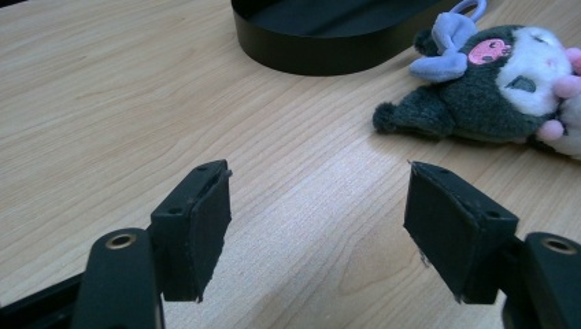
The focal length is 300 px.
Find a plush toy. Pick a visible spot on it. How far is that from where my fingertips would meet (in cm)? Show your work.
Where the fingertips would meet: at (317, 181), depth ≈ 11.2 cm
Plush toy: at (492, 69), depth ≈ 14.7 cm
Forward = object depth - fingertip depth = 14.7 - 11.2 = 3.5 cm
Right of the fingertips ≈ 9.1 cm
Down from the fingertips ≈ -5.4 cm
Straight-line distance = √(forward² + right² + down²) = √(3.5² + 9.1² + (-5.4)²) = 11.1 cm
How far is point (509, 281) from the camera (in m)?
0.064
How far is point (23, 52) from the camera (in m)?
0.260
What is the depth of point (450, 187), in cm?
7.8
